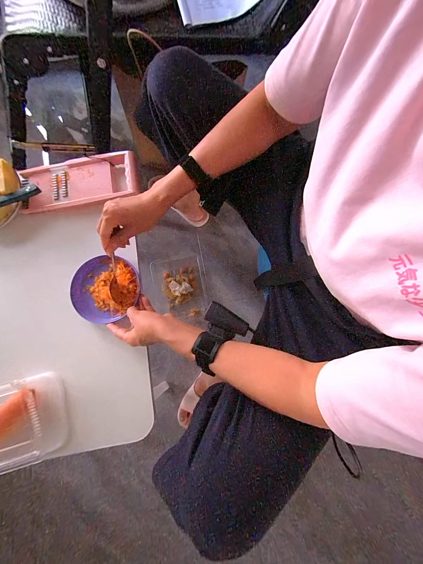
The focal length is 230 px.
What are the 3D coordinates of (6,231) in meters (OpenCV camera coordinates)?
(-0.429, -0.108, 0.479)

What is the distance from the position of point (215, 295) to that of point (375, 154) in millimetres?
606

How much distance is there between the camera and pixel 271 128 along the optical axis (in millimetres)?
331

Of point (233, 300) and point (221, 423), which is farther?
point (233, 300)

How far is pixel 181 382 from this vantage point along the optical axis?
2.354 ft

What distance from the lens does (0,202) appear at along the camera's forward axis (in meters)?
0.457

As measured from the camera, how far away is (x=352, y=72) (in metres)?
0.197

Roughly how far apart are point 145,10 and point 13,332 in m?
0.760

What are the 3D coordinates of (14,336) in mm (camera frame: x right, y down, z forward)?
(-421, 116, 497)

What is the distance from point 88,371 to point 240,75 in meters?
0.786

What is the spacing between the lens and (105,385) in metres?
0.467

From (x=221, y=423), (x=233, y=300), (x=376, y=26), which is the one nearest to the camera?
(x=376, y=26)

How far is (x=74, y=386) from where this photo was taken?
45.3cm

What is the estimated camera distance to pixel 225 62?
1.709 ft

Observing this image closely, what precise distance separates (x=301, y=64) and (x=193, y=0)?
49.1cm

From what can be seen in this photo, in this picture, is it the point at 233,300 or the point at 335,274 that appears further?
the point at 233,300

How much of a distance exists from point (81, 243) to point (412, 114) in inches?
22.72

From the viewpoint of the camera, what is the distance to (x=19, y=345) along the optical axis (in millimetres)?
496

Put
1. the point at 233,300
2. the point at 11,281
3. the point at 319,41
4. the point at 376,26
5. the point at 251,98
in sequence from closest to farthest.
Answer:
1. the point at 376,26
2. the point at 319,41
3. the point at 251,98
4. the point at 11,281
5. the point at 233,300

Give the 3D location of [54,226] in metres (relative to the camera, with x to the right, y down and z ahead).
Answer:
(-0.344, -0.124, 0.498)

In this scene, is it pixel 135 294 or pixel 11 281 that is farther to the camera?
pixel 11 281

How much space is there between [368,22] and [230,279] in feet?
2.095

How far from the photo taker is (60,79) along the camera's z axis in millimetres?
895
